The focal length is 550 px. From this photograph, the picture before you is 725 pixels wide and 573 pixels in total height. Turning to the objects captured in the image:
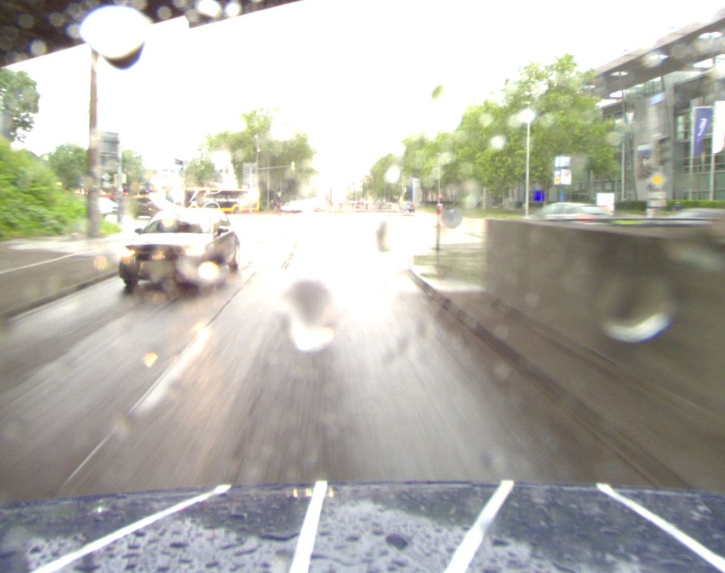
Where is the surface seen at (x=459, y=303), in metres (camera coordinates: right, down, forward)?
(1.36, 0.20, 8.29)

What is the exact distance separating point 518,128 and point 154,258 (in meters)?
52.5

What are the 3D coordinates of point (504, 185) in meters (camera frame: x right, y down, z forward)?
(15.00, -11.13, 59.73)

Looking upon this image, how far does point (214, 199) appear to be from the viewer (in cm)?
6608

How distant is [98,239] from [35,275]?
379 inches

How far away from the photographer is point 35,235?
1899 cm

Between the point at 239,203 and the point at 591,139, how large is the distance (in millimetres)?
41233

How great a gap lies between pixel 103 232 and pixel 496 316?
64.6 feet

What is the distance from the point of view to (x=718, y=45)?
5506 centimetres

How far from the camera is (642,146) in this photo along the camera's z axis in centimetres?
7506

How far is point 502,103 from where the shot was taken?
67.2 meters

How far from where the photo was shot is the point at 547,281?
553 cm

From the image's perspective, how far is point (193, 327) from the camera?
7398 millimetres

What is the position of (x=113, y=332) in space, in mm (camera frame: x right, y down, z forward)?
(-3302, 579, 7150)

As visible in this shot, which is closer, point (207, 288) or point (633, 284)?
point (633, 284)

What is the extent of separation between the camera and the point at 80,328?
285 inches

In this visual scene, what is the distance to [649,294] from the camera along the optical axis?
384 cm

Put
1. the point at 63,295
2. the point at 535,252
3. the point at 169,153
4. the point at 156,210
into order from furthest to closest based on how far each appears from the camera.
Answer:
the point at 169,153 > the point at 156,210 > the point at 63,295 > the point at 535,252

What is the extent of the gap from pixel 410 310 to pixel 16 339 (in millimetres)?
5335

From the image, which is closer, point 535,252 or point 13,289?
point 535,252

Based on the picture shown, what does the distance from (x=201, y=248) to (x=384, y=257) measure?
6968mm

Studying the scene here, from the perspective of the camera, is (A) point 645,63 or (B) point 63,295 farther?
(A) point 645,63

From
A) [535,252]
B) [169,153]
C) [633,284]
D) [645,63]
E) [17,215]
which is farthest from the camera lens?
[645,63]
